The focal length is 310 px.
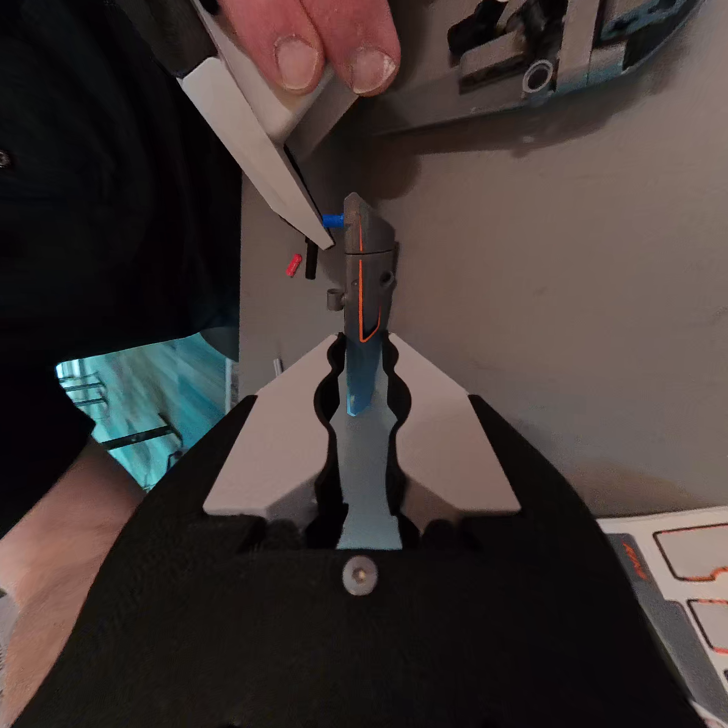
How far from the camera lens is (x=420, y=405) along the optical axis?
0.090 metres

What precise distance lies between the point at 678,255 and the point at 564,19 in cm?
7.1

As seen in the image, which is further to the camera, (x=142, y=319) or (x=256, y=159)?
(x=142, y=319)

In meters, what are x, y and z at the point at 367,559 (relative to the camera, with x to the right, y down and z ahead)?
(0.001, 0.033, 0.052)

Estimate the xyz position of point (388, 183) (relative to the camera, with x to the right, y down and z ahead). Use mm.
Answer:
(11, -85, 144)

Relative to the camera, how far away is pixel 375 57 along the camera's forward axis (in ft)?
0.300

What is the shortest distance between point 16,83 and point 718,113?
1.214 feet

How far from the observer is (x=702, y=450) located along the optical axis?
3.48 inches

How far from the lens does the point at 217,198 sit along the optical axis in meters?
0.309

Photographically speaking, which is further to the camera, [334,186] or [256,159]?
[334,186]

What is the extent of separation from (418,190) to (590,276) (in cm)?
7.7

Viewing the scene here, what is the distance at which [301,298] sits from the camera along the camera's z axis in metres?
0.197

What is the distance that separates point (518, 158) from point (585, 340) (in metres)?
0.068

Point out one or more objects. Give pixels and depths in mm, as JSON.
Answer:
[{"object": "sticker sheet", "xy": [689, 583], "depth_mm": 90}, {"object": "partly built model", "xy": [551, 59], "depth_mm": 88}, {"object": "grey panel", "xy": [366, 283], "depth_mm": 133}, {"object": "grey table", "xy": [532, 315], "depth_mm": 112}, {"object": "small blue pin", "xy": [333, 220], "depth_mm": 129}]

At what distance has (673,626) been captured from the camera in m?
0.093

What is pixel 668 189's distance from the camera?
3.36 inches

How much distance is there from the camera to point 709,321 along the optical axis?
8.4cm

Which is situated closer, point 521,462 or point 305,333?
point 521,462
